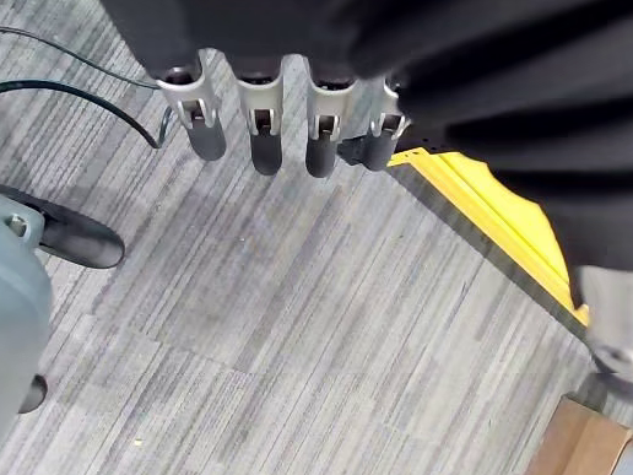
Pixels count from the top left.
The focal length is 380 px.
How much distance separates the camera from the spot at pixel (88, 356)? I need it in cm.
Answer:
Depth: 56.3 centimetres.
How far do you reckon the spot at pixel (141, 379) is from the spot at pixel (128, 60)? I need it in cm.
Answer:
Approximately 49.1 centimetres.
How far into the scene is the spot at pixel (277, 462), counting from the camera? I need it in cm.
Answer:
The camera is 71.0 centimetres from the spot at pixel (277, 462).
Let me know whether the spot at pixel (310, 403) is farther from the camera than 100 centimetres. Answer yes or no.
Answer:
no
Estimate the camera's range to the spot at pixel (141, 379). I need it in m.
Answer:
Close to 0.595 metres.
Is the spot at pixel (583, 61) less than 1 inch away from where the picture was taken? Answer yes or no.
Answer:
no
